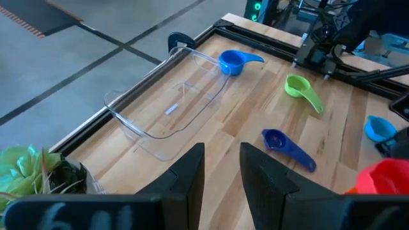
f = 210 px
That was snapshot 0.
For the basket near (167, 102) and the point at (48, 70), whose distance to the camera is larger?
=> point at (48, 70)
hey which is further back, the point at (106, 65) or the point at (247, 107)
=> point at (106, 65)
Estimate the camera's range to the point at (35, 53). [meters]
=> 2.06
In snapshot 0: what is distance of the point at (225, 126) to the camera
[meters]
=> 0.51
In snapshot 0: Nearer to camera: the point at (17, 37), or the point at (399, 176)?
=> point at (399, 176)
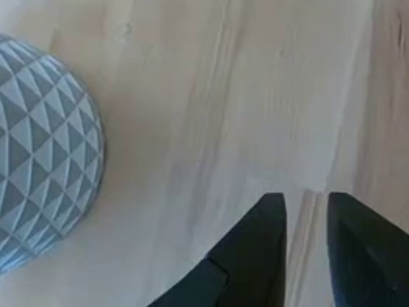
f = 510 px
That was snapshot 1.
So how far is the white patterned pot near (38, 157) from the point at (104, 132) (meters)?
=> 0.09
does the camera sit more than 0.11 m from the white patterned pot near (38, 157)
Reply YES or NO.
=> YES.
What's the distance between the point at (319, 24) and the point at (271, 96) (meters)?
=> 0.05
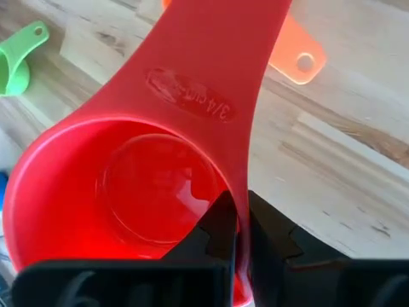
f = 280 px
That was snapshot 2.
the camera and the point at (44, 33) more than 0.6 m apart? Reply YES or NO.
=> NO.
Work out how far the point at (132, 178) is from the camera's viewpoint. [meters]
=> 0.13
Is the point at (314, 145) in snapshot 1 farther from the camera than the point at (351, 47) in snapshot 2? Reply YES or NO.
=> YES.
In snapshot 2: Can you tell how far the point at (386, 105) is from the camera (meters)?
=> 0.20
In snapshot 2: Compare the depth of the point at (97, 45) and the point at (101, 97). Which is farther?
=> point at (97, 45)
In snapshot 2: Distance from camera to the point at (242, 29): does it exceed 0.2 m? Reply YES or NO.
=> NO.
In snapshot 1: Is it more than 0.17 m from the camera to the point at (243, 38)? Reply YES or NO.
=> YES.
